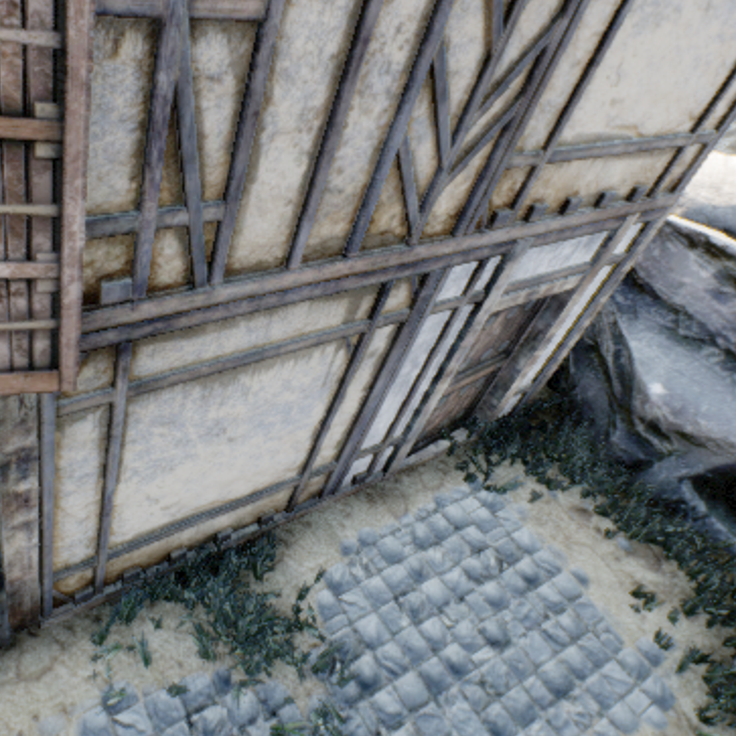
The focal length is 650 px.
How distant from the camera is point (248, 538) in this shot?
5700mm

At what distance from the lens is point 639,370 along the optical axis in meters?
7.51

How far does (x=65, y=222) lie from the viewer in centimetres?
191

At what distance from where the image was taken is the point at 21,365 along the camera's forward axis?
7.44 ft

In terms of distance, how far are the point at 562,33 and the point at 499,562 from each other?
185 inches

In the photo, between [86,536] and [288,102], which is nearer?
[288,102]

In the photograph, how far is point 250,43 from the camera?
2357mm

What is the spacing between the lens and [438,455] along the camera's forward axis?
7.18 metres

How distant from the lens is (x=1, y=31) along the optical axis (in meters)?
1.45

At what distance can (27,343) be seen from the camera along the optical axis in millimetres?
2204

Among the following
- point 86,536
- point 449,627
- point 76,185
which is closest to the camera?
point 76,185

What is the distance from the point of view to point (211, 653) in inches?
191

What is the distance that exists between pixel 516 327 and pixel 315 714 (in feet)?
12.1

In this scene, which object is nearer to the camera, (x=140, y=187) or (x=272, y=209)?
(x=140, y=187)

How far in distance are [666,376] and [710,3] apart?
4.11 meters

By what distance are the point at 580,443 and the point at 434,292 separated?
384cm

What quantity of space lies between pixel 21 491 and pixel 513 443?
5.37 metres

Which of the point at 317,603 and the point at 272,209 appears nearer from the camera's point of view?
the point at 272,209

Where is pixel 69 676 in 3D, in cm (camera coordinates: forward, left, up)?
(450, 214, -219)

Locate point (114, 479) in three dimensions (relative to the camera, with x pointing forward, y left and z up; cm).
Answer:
(383, 156, -68)

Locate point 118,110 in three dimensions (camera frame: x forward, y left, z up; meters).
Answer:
(2.20, 0.92, 0.95)

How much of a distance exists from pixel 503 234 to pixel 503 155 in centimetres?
75

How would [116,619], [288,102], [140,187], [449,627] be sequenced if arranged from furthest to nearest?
1. [449,627]
2. [116,619]
3. [288,102]
4. [140,187]
